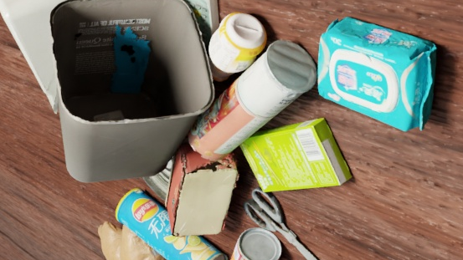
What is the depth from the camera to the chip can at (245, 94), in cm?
99.2
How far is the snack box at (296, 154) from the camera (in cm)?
101.7
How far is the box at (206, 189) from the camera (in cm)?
114.4
